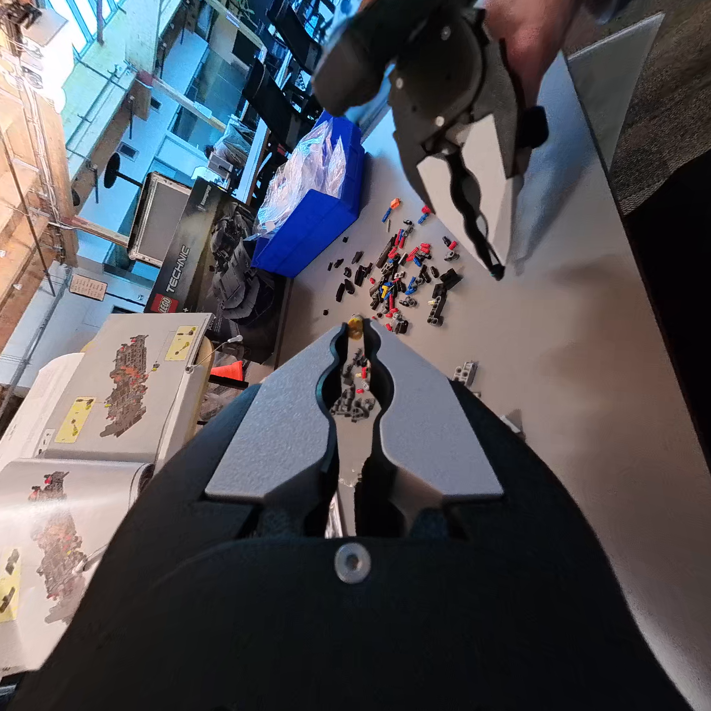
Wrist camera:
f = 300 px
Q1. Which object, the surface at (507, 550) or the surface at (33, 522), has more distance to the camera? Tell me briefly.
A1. Probably the surface at (33, 522).

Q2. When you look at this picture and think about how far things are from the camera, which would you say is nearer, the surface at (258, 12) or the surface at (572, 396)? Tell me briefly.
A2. That's the surface at (572, 396).

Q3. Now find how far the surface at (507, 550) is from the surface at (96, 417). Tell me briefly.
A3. That's roughly 54.5 cm.

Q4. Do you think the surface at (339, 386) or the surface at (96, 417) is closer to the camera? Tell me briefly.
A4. That's the surface at (339, 386).

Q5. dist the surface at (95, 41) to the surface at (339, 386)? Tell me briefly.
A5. Just about 788.0 cm.

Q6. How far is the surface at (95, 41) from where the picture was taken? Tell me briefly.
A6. It's 469.1 cm away.

